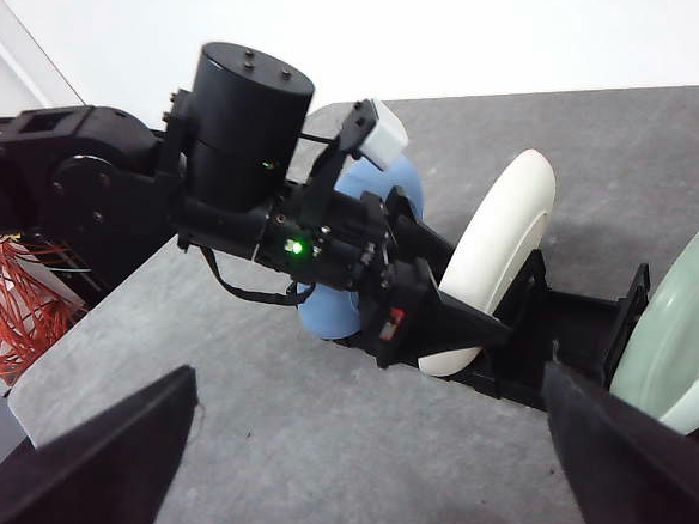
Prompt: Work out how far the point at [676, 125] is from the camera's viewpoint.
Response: 23.6 inches

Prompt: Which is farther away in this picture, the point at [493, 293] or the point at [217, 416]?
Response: The point at [217, 416]

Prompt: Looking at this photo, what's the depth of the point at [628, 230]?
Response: 20.7 inches

